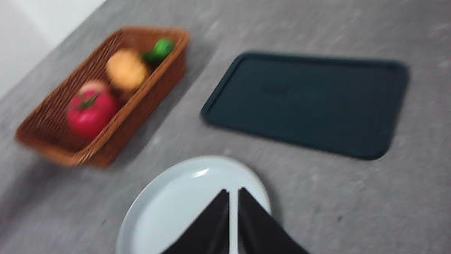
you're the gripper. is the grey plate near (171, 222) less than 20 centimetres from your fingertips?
no
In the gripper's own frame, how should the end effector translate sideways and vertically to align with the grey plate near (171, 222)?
left by 7.4 centimetres, down by 20.1 centimetres
